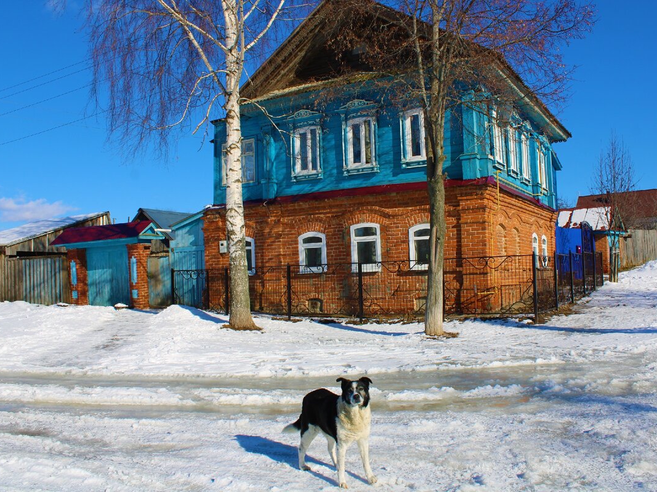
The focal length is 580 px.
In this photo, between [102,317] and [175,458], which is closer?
[175,458]

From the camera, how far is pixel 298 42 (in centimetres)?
1870

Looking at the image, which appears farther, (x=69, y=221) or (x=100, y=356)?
(x=69, y=221)

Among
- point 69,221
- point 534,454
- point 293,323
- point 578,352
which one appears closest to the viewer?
point 534,454

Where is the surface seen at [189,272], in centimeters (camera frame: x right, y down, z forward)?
(-453, 86, 1921)

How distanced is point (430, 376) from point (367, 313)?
8.38 metres

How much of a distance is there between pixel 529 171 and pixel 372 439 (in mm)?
16853

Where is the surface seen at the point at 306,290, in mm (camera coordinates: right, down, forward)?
(-656, 1365, 17866)

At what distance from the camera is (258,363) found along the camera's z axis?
9.52 metres

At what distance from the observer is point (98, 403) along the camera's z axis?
23.9 ft

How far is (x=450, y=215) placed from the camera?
15805 mm

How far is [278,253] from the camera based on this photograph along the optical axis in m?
18.5

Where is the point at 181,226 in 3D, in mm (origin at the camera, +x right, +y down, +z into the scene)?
(-5198, -708, 20761)

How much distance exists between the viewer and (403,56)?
15728mm

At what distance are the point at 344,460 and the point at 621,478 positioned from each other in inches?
79.0

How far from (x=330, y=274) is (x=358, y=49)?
6918 mm

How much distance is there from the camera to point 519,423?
5.62 m

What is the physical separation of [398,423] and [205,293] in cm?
1429

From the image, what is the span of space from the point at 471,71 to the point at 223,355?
7976 mm

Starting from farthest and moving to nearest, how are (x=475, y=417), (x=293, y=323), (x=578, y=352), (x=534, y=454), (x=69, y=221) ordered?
1. (x=69, y=221)
2. (x=293, y=323)
3. (x=578, y=352)
4. (x=475, y=417)
5. (x=534, y=454)

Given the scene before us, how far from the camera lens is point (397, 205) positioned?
16597 mm

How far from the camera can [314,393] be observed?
4692 millimetres

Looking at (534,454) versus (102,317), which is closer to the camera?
(534,454)
